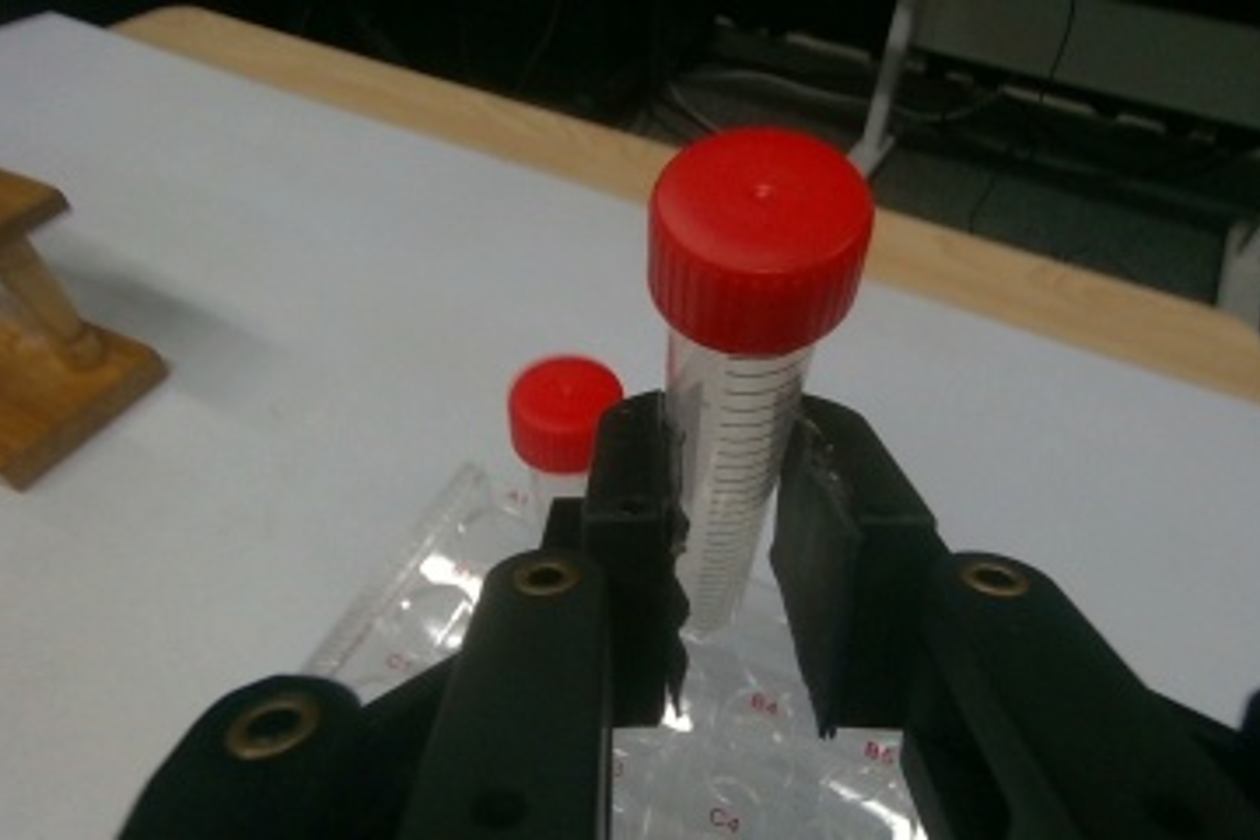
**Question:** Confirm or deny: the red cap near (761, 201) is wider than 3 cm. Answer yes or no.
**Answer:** No

